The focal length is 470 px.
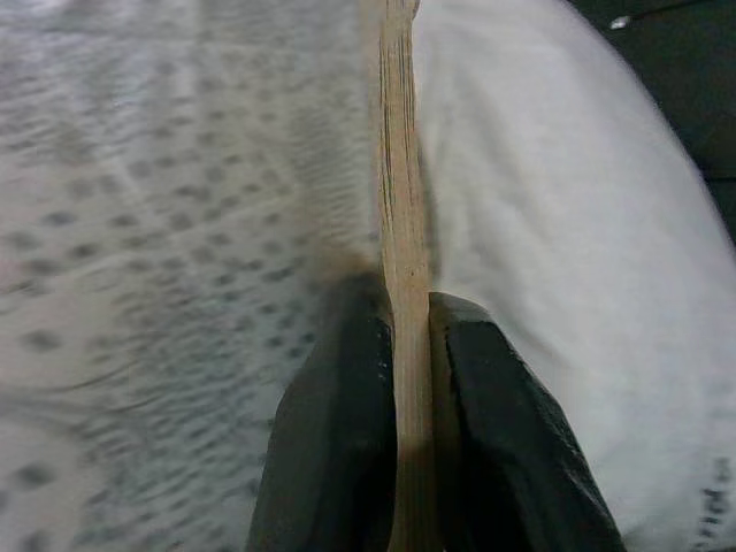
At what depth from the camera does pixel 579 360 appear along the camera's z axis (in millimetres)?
257

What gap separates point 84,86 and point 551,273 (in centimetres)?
26.3

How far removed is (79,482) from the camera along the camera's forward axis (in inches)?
5.66

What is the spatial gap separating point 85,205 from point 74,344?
0.182ft

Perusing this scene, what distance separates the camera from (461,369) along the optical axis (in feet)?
0.216

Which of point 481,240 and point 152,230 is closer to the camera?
point 152,230

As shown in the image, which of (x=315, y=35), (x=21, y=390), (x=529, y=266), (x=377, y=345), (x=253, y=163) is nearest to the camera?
(x=377, y=345)

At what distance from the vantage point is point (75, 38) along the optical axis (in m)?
0.206

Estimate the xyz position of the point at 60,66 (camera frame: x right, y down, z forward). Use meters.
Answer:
(-0.130, -0.087, 0.196)

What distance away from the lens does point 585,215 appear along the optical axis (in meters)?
0.300

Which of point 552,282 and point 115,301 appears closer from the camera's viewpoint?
point 115,301

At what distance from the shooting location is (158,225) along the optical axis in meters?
0.197

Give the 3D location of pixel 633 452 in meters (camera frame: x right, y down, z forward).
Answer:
(0.133, 0.090, 0.234)

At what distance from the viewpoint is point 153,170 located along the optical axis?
0.677ft

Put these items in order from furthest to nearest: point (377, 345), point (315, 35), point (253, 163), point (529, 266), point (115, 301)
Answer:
point (315, 35) > point (529, 266) > point (253, 163) > point (115, 301) > point (377, 345)

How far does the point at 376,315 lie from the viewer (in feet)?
0.242

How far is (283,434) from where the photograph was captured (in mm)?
62

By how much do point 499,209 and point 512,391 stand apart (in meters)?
0.281

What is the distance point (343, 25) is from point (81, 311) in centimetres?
34.3

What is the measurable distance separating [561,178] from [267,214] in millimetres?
200

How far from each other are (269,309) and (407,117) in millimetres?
135

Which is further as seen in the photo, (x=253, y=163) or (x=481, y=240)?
(x=481, y=240)

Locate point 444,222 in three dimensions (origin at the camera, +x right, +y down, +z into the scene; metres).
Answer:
(0.058, -0.040, 0.368)
